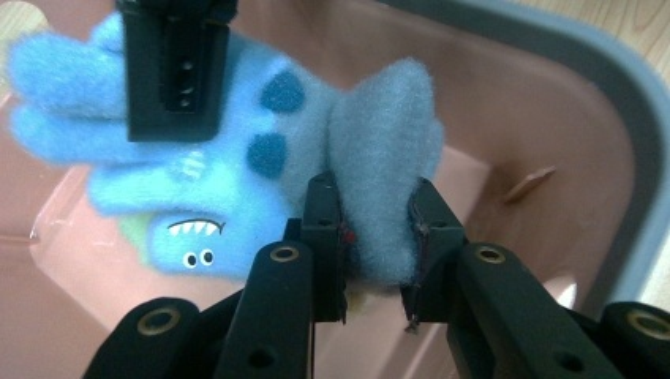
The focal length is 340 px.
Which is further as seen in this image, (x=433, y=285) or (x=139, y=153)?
(x=139, y=153)

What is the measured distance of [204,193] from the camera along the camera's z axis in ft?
0.362

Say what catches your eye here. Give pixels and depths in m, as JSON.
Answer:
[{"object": "pink bin", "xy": [555, 119], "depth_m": 0.109}, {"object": "blue plush monster", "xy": [239, 190], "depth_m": 0.107}]

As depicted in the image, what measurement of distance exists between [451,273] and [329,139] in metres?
0.049

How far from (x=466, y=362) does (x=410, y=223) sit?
1.28 inches

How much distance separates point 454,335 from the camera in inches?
2.92

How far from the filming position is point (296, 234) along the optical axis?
0.085 meters

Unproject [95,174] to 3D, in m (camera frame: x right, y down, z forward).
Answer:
(-0.079, -0.005, 0.113)

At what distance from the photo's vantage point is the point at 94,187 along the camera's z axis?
113mm

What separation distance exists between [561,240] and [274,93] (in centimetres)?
10.0

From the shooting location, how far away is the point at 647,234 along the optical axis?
0.238 ft

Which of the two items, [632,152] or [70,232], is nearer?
[632,152]

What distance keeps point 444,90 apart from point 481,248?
3.21 inches

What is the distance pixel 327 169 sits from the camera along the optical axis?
0.101m

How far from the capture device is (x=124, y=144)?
0.103 meters

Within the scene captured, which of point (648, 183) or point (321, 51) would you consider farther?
point (321, 51)

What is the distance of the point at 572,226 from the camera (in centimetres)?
9.9

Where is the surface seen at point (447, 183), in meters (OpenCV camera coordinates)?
(0.055, -0.003, 0.167)
